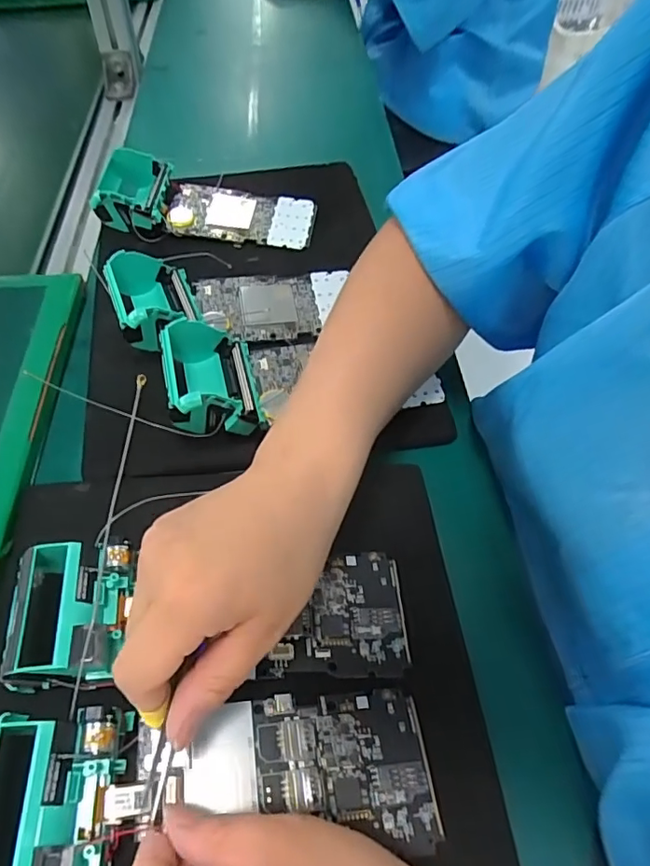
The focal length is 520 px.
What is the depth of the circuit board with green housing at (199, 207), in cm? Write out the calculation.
Edges: (98, 183), (309, 244)
Actual size ≈ 19.6 cm
Apparent size = √((309 - 98)² + (244 - 183)²) = 220 px
Depth = focal length · actual size / apparent size = 520 · 19.6 / 220 = 46.3 cm
